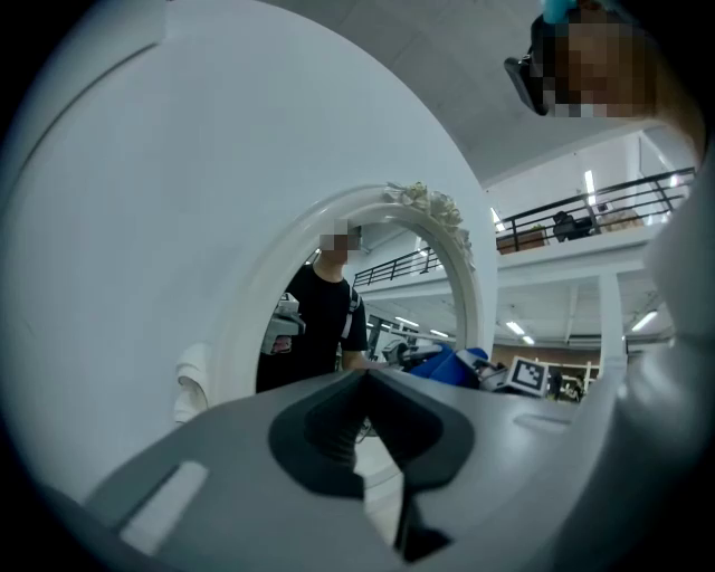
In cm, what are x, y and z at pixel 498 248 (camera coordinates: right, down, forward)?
(235.7, -64.0, 236.2)

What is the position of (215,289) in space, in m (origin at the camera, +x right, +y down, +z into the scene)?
(-0.162, 0.004, 0.154)

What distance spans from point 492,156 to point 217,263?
4.427 metres

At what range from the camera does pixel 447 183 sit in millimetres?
453

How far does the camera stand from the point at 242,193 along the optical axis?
169mm

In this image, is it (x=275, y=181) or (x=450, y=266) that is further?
(x=450, y=266)

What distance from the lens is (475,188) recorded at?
637mm

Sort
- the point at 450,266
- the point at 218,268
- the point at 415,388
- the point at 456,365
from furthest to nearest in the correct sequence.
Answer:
the point at 450,266, the point at 456,365, the point at 218,268, the point at 415,388

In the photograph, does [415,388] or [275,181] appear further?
[275,181]

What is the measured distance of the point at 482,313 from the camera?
0.381m

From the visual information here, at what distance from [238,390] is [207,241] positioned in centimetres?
17.0

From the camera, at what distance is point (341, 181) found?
0.770 ft

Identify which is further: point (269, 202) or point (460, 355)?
point (460, 355)

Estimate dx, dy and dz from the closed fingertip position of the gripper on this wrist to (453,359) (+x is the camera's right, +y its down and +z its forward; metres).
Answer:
(0.191, 0.104, 0.209)

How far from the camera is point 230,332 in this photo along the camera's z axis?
0.482ft

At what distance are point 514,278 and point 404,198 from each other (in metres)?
2.550

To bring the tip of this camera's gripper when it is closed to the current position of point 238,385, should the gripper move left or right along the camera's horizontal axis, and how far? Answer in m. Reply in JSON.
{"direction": "left", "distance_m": 0.139}

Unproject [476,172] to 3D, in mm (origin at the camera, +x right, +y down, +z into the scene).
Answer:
(2439, -2389, 2725)

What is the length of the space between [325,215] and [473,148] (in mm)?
4670

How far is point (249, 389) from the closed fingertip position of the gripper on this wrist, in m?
0.149

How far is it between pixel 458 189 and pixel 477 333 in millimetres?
486

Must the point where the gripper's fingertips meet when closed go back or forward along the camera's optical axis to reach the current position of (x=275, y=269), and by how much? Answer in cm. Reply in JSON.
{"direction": "forward", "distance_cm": 6.2}

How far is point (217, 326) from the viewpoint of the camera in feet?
0.494

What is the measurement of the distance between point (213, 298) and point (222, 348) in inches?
2.19

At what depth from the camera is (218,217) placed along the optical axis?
156 mm

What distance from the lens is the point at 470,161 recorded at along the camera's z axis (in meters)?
2.790

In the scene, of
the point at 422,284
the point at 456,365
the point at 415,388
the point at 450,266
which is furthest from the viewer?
the point at 422,284
